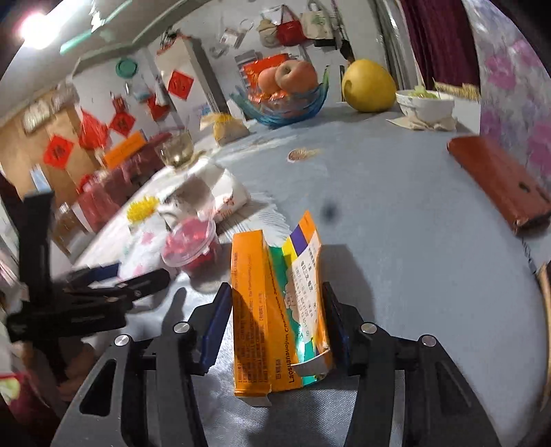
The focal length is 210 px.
In camera coordinates, the spot at 265,297 has a depth of 0.111 m.
Of the spot at 216,273 and the orange box @ 272,316, the more distant from the viewpoint is the spot at 216,273.
As the crow flies, the spot at 216,273 to the orange box @ 272,316 is 0.081 m.
The distance from the spot at 377,222 to the spot at 401,102 is 0.275 m.
